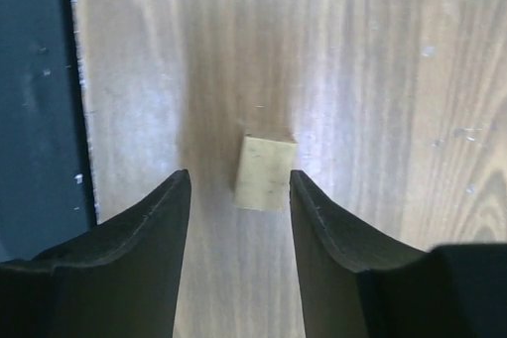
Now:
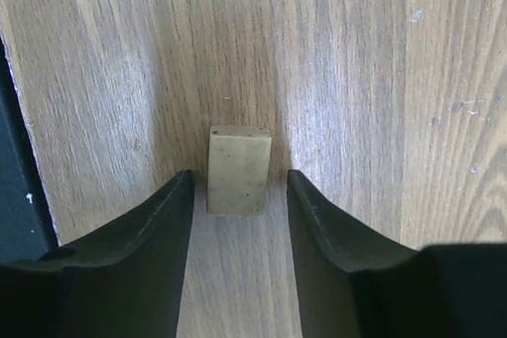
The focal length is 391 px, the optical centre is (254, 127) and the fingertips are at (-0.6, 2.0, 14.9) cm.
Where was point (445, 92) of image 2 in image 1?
[449, 119]
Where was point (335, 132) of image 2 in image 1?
[350, 145]
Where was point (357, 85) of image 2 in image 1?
[373, 106]
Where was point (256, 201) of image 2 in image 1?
[277, 198]
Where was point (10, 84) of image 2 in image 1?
[77, 79]
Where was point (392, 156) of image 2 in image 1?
[398, 171]
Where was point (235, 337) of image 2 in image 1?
[243, 324]
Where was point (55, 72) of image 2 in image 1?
[118, 72]
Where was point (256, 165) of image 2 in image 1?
[280, 166]
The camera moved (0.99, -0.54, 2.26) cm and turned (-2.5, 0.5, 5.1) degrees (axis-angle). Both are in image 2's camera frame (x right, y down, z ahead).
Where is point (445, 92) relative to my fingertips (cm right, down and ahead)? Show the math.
Match in image 1: (449, 119)
Lens distortion: small
Without the rotation = (449, 119) rotated by (2.5, -0.5, -5.1) degrees = (443, 85)
Shift in y = 85 - 92 = -7 px, too small to triangulate
Depth: about 15.1 cm
Right of the camera = (x - centre x) * depth / focal length = (445 - 254) * 15.1 / 391 = 7.4 cm
Down from the camera = (y - centre y) * depth / focal length = (92 - 127) * 15.1 / 391 = -1.4 cm
Offset = (right, down, depth) - fingertips = (7.4, -1.4, 15.1) - (-0.6, 2.0, 14.9) = (8.0, -3.4, 0.2) cm
If I closed now, would that point be between the fingertips? no
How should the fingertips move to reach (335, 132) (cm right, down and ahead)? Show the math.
Match in image 1: (350, 145)
Lens distortion: small
Without the rotation = (350, 145) rotated by (2.5, -0.5, -5.1) degrees = (347, 120)
Shift in x = 347 - 335 = 12 px
Pixels from centre = 347 - 254 = 93 px
Depth = (focal length * move right - pixels from centre * move ahead) / shift = (391 * 0.99 - 93 * 2.26) / 12 = (387.09 - 210.18) / 12 = 176.91 / 12 = 14.7 cm
Right of the camera = (x - centre x) * depth / focal length = (335 - 254) * 14.7 / 391 = 3.0 cm
Down from the camera = (y - centre y) * depth / focal length = (132 - 127) * 14.7 / 391 = 0.2 cm
Offset = (right, down, depth) - fingertips = (3.0, 0.2, 14.7) - (-0.6, 2.0, 14.9) = (3.6, -1.8, -0.2) cm
If I closed now, would that point be between the fingertips? maybe
